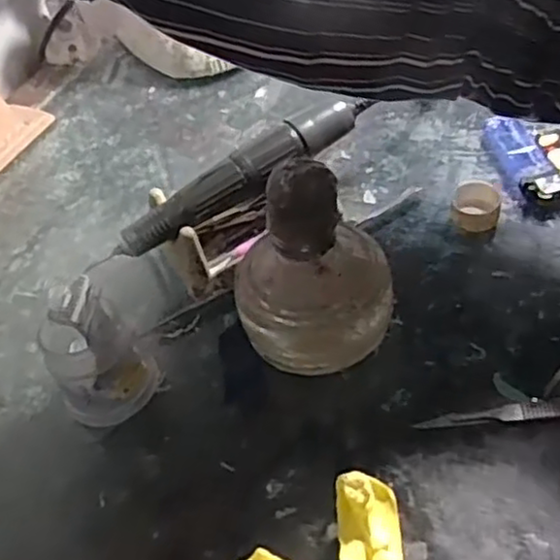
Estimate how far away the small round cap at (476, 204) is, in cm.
40.9
